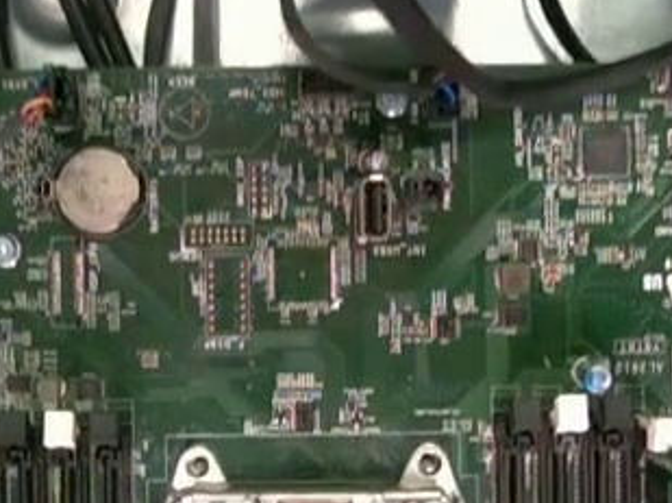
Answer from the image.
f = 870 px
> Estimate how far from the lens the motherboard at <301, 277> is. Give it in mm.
It's roughly 211 mm from the lens.
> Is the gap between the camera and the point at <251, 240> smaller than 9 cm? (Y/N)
N
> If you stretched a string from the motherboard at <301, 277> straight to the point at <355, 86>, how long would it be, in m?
Straight line: 0.049 m.
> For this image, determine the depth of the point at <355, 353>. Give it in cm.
Around 21.2 cm.
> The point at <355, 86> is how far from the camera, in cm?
Maybe 21.2 cm.
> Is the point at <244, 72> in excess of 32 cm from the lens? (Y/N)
N
